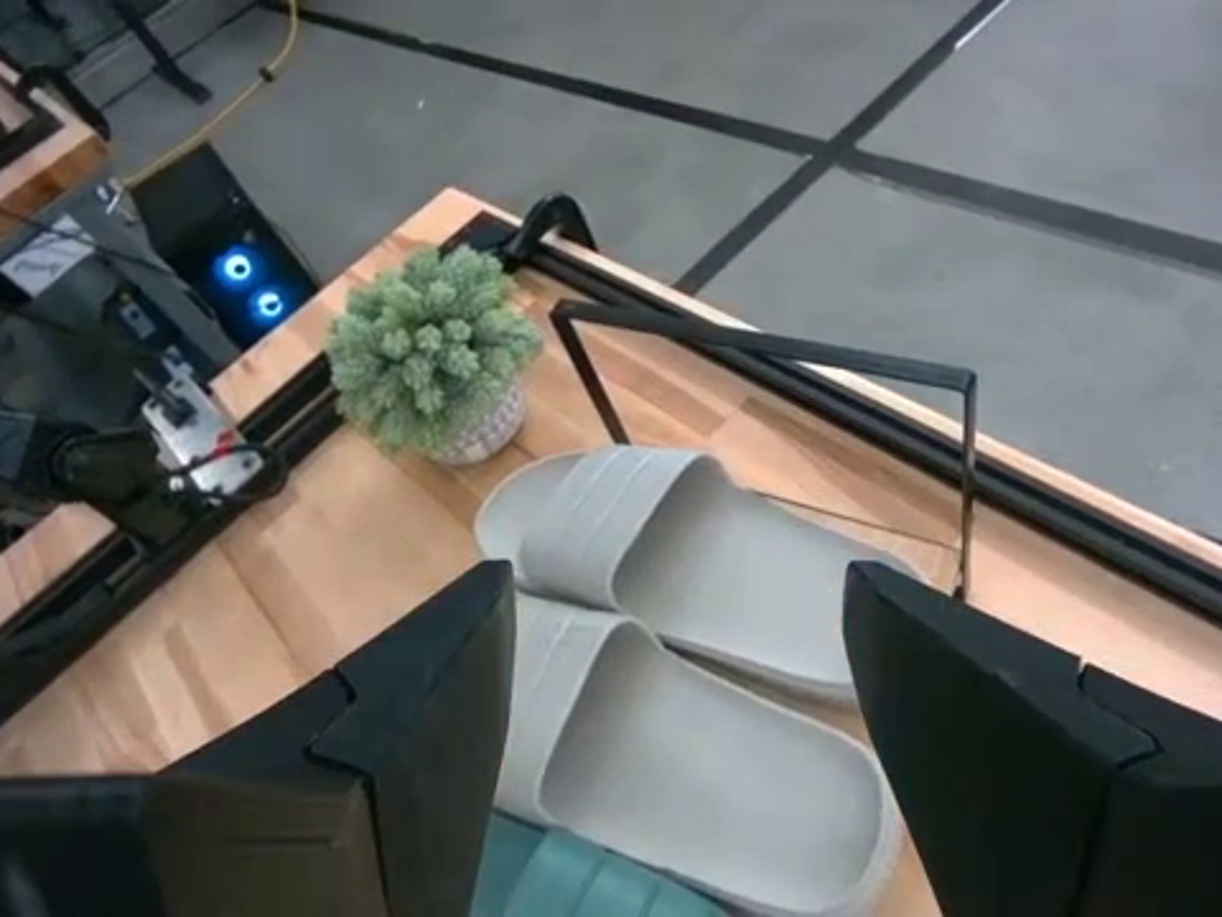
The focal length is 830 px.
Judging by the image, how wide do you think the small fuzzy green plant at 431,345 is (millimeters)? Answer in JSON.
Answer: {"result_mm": 134}
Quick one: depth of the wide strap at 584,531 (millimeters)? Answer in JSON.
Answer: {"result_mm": 417}
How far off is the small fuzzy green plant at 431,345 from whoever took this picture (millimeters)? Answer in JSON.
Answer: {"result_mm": 528}
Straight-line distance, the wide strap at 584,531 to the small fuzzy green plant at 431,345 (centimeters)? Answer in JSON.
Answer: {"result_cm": 18.5}
